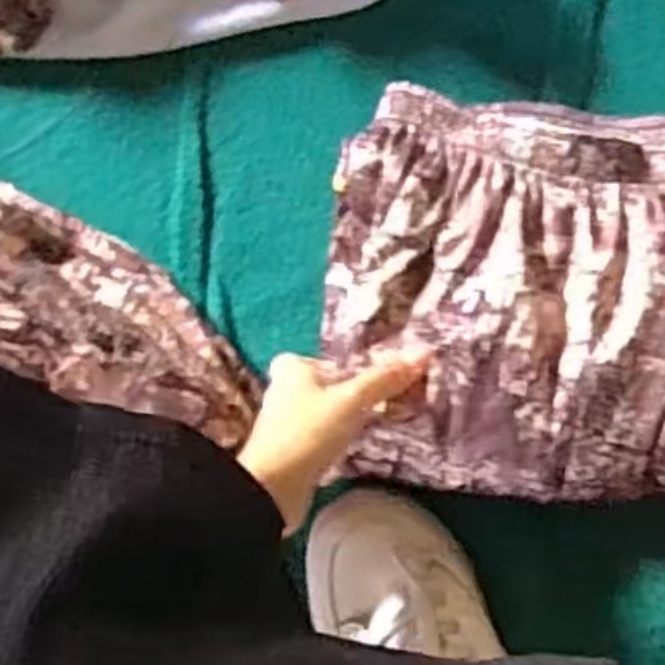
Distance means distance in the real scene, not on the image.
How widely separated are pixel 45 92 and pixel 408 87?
0.24 m

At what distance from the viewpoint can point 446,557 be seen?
580mm

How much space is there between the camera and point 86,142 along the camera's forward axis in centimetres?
68.0

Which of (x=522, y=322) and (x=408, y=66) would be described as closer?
(x=522, y=322)

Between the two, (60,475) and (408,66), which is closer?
(60,475)

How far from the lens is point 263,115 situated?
25.60 inches

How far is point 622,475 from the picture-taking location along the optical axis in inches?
21.42

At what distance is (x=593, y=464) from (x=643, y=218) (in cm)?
14.2

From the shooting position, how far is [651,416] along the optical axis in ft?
1.75

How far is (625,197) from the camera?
1.856ft

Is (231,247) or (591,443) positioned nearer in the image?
(591,443)

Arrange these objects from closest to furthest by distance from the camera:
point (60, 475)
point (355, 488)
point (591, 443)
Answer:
point (60, 475) → point (591, 443) → point (355, 488)

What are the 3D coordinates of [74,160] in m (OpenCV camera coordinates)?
(-0.163, -0.113, 0.680)

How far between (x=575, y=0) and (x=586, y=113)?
0.244ft

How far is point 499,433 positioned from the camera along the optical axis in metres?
0.55

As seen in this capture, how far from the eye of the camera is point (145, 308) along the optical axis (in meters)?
0.64

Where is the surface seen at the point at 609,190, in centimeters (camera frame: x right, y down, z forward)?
(15.9, -8.1, 56.3)

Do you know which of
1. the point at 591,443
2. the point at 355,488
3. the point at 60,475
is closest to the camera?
the point at 60,475

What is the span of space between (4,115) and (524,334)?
0.37 m

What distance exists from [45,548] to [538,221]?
0.38m

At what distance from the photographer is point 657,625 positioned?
576mm

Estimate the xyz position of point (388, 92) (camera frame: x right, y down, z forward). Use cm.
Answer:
(3.5, -14.5, 60.5)

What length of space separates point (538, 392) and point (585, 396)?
0.085 feet
